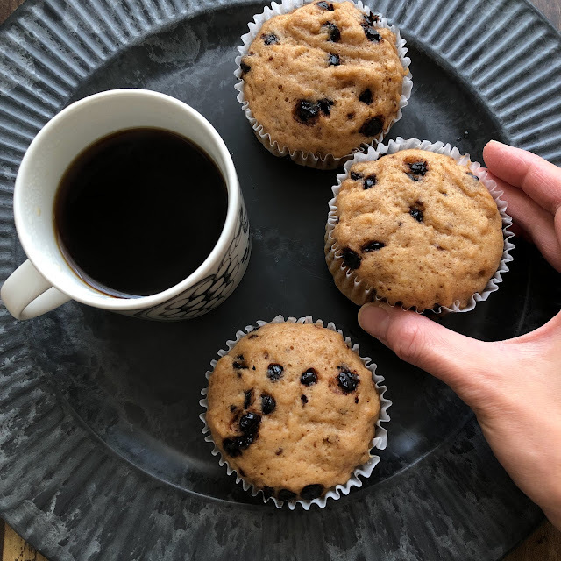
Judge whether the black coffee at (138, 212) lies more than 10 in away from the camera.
Yes

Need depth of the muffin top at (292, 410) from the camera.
Approx. 30.8 cm

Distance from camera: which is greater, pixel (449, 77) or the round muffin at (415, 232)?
Pixel (449, 77)

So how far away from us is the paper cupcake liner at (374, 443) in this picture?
Approx. 32.1 cm

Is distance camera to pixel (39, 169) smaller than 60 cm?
Yes

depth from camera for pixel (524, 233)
Approx. 34.2 cm

